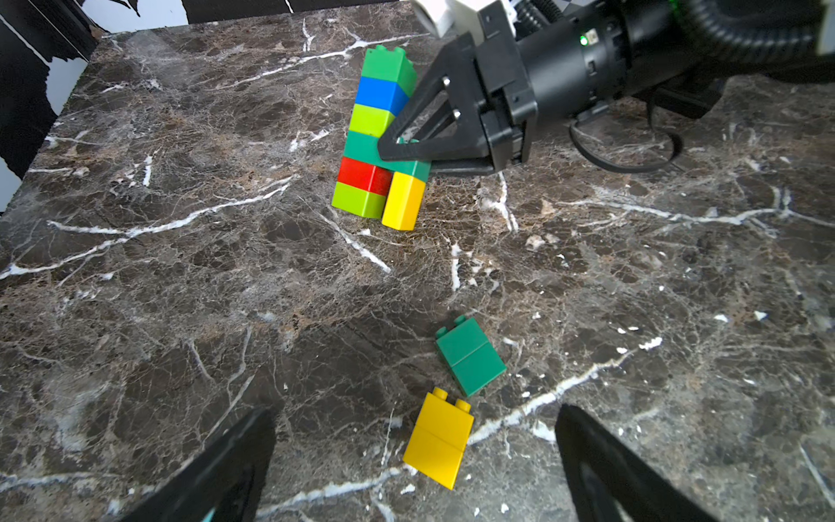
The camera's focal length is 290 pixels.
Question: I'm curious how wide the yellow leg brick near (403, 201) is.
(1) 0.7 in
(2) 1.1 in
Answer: 2

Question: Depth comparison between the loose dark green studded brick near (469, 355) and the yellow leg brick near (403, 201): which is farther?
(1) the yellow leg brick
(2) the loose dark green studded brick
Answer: 1

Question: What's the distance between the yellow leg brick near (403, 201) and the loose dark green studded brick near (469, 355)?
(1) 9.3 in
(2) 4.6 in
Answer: 2

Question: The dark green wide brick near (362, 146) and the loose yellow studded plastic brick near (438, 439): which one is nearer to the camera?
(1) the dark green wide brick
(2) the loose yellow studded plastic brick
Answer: 2

